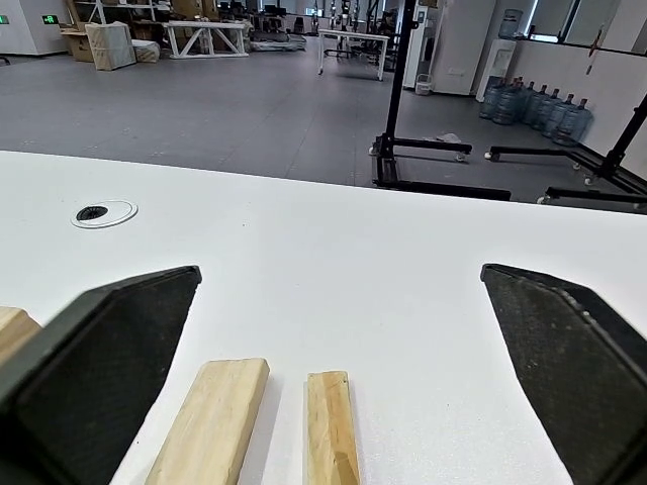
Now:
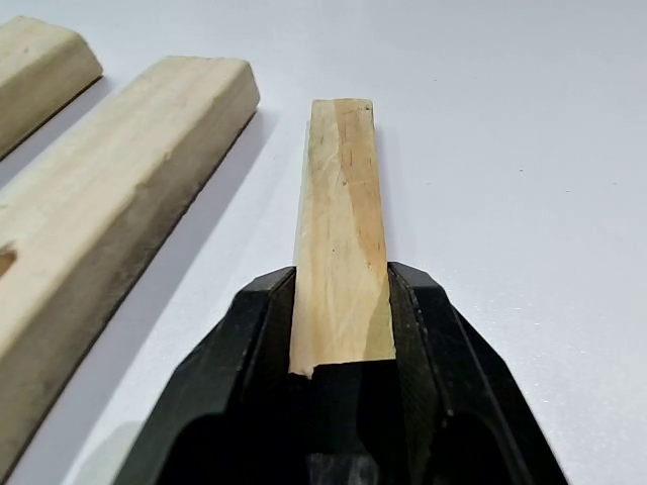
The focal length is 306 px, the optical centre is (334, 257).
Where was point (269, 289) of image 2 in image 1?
out of view
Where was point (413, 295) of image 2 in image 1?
out of view
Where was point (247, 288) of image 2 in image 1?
out of view
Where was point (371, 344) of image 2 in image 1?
out of view
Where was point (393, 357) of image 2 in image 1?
out of view
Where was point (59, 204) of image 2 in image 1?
out of view
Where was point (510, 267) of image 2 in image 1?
out of view
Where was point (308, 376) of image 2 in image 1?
out of view
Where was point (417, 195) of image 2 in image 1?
[385, 441]
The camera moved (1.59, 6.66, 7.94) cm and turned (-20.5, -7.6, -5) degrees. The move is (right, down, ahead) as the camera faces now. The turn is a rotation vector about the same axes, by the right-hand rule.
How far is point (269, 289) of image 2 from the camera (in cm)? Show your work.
Same point in image 1: out of view, so can't triangulate
Estimated depth ≈ 8.0 cm
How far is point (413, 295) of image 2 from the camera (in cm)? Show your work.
Same point in image 1: out of view, so can't triangulate
Estimated depth ≈ 7.5 cm
